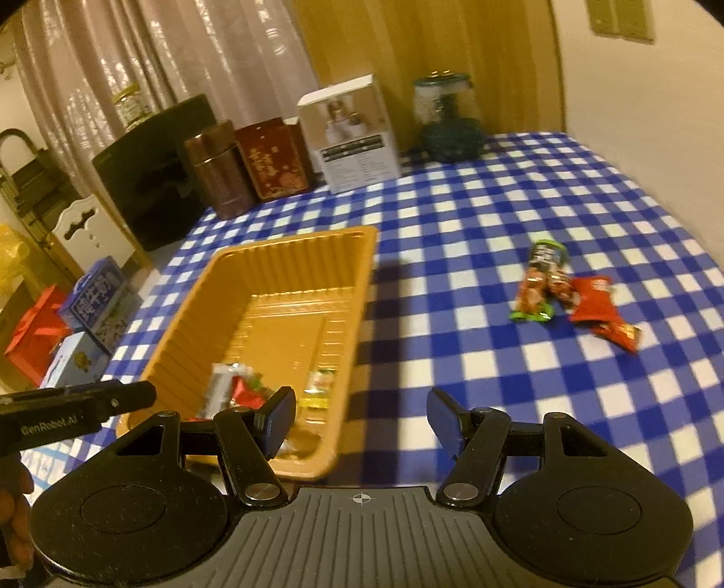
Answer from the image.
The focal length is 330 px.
How long would a straight line from the point at x=151, y=317 to the point at x=214, y=127 be? Use a full sentence. -> The actual distance between the point at x=151, y=317 and the point at x=214, y=127 is close to 0.386 meters.
Compute the depth of the point at x=280, y=378 in camera coordinates. Use a full sentence. -> The range from the camera to the point at x=280, y=378 is 0.329 meters.
closer to camera: the point at x=354, y=135 or the point at x=602, y=299? Use a full sentence. -> Between the point at x=354, y=135 and the point at x=602, y=299, the one that comes first in depth is the point at x=602, y=299.
Tell me which of the point at x=145, y=91 and the point at x=412, y=459 is more distant from the lens. Use a full sentence. -> Of the pair the point at x=145, y=91 and the point at x=412, y=459, the one farther out is the point at x=145, y=91.
